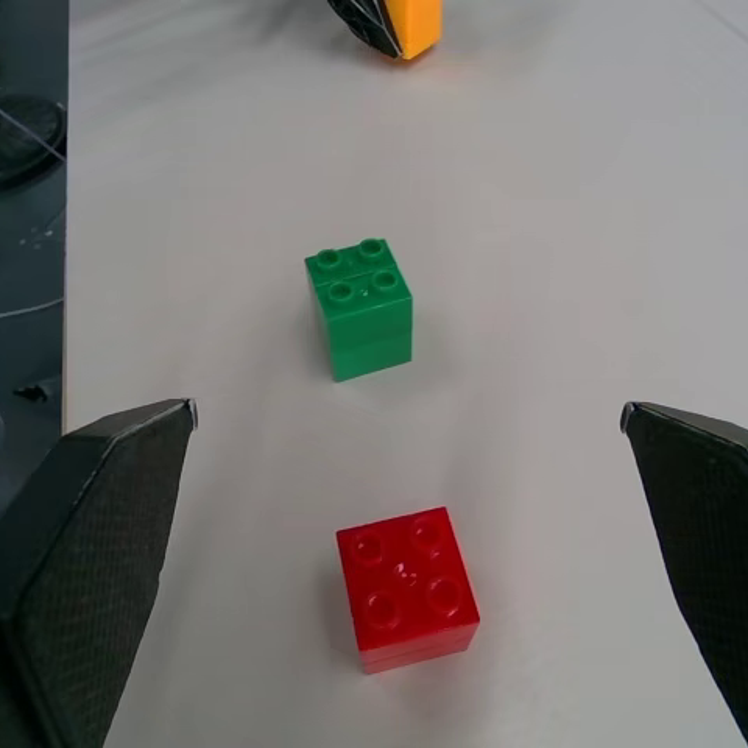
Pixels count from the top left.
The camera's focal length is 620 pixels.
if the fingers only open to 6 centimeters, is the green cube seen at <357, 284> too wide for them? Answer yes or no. No.
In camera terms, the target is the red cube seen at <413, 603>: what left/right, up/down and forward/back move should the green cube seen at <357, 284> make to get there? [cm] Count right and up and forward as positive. +1.5, -8.5, -5.9
